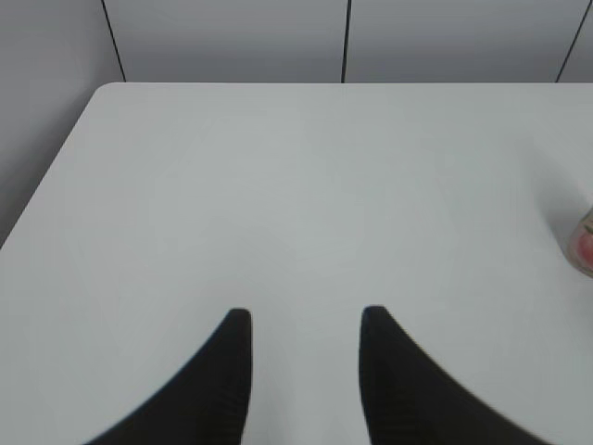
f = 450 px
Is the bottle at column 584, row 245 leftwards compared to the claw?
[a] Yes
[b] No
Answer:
[b] No
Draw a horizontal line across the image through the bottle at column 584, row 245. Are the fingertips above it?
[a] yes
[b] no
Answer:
[b] no
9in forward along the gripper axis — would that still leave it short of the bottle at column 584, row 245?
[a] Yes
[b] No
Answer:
[a] Yes
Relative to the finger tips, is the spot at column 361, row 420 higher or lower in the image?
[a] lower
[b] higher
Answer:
[a] lower
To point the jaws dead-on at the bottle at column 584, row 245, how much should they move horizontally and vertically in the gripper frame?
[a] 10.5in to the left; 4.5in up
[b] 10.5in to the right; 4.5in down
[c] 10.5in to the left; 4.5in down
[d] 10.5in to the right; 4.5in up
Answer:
[b] 10.5in to the right; 4.5in down
